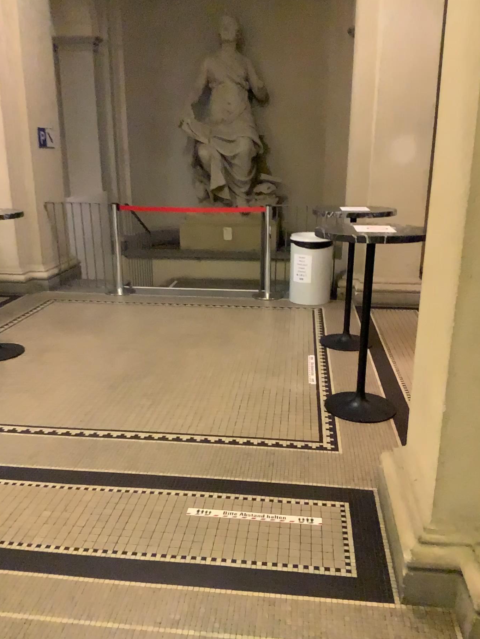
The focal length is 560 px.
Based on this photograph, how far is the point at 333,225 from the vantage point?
428 cm

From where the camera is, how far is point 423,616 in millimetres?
1907

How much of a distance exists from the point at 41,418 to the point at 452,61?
2822 mm

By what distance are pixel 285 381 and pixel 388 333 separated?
1.49 metres

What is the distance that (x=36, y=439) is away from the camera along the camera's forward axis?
312 cm

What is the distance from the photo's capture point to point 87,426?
3.27 meters

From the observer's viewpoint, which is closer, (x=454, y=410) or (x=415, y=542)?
(x=454, y=410)

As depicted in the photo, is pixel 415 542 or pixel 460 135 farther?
pixel 415 542

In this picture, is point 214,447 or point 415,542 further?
point 214,447

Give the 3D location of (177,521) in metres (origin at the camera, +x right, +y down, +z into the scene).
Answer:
(-0.27, 0.86, 2.41)

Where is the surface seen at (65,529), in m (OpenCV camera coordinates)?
(-0.73, 0.88, 2.36)

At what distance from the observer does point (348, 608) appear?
6.40ft

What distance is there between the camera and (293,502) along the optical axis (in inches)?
100

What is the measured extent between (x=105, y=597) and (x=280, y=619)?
24.4 inches

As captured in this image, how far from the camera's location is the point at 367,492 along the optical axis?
2.62m

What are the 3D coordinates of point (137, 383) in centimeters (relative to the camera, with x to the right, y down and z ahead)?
(-71, 44, 386)

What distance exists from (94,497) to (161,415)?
2.88ft

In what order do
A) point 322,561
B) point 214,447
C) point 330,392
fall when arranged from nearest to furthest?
point 322,561 → point 214,447 → point 330,392

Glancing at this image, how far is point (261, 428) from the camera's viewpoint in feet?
10.7

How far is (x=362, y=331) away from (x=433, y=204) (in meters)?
1.52

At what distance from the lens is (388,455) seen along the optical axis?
246 centimetres

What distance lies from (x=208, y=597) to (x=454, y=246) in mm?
1479

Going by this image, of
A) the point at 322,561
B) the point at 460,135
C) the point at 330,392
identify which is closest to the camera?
the point at 460,135
